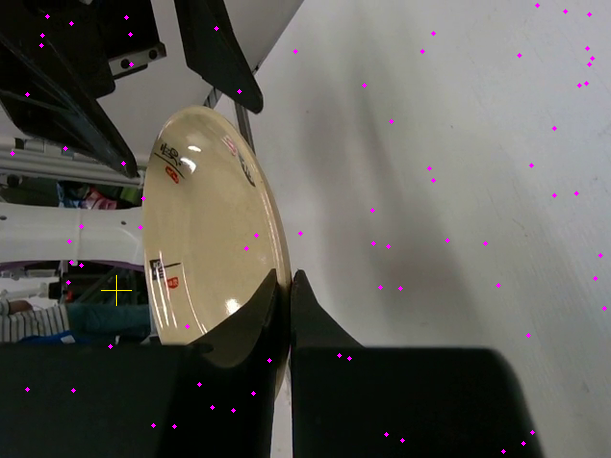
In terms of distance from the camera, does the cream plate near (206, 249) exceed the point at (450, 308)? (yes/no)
No.

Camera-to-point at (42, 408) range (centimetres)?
~3.0 cm.

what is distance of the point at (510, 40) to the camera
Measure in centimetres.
~28.7 cm.

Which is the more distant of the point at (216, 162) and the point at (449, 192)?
The point at (449, 192).

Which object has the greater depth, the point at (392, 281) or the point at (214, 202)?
The point at (392, 281).

